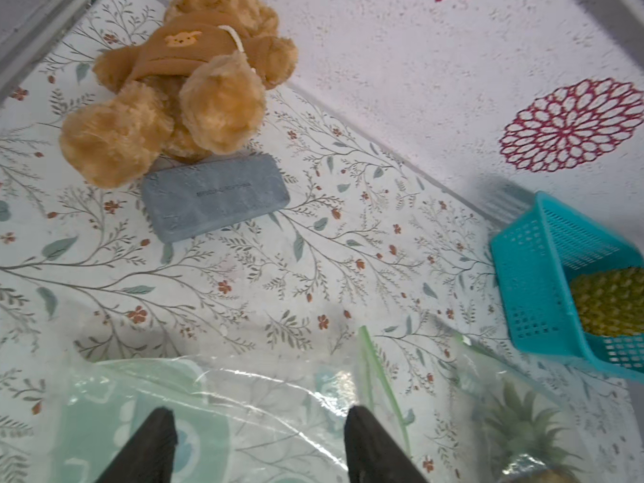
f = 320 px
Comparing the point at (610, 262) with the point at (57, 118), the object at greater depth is the point at (610, 262).
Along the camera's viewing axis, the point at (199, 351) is 29cm out.
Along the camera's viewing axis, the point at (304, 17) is 47cm out.
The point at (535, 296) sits 56cm from the camera.
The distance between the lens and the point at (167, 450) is 8cm.
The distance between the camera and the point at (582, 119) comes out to 56cm.
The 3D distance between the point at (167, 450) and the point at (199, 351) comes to 23cm.
